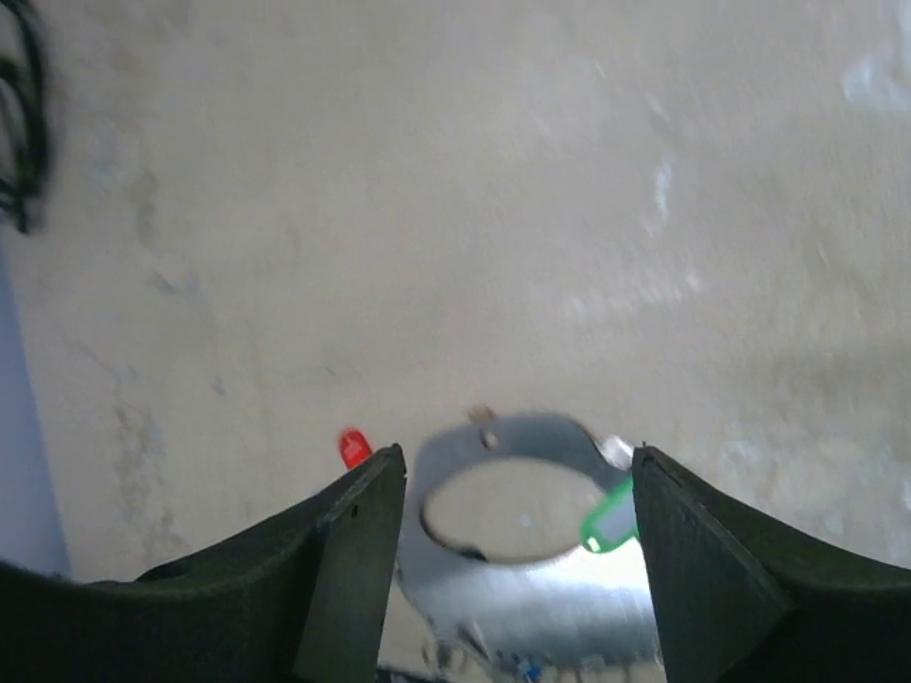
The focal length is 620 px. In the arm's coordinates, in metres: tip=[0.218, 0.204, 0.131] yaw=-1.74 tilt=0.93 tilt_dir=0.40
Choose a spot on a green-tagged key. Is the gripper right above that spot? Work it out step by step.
Green-tagged key: pixel (609, 525)
Going straight down, the gripper lands at: (690, 400)
Gap right in the image: about -0.035 m
Gap up in the image: about -0.057 m
Image right, in the arm's axes = (cos(yaw), sin(yaw)) = (cos(-1.74), sin(-1.74)) = (-0.168, -0.986)
Image up, in the arm's axes = (-sin(yaw), cos(yaw)) = (0.986, -0.168)
Move = gap right * image right + gap up * image up = -0.035 * (-0.168, -0.986) + (-0.057) * (0.986, -0.168) = (-0.050, 0.044) m
New position = tip + move = (0.218, 0.204) + (-0.050, 0.044) = (0.168, 0.248) m
Distance to move = sqrt((-0.050)^2 + 0.044^2) = 0.067 m
Lined up (within 0.02 m)? 0.067 >= 0.02, so no
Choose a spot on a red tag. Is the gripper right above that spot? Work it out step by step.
Red tag: pixel (349, 440)
Going straight down, the gripper lands at: (690, 400)
Gap right in the image: about -0.197 m
Gap up in the image: about -0.040 m
Image right, in the arm's axes = (cos(yaw), sin(yaw)) = (cos(-1.74), sin(-1.74)) = (-0.168, -0.986)
Image up, in the arm's axes = (-sin(yaw), cos(yaw)) = (0.986, -0.168)
Move = gap right * image right + gap up * image up = -0.197 * (-0.168, -0.986) + (-0.040) * (0.986, -0.168) = (-0.006, 0.201) m
New position = tip + move = (0.218, 0.204) + (-0.006, 0.201) = (0.212, 0.405) m
Distance to move = sqrt((-0.006)^2 + 0.201^2) = 0.201 m
Lined up (within 0.02 m)? 0.201 >= 0.02, so no
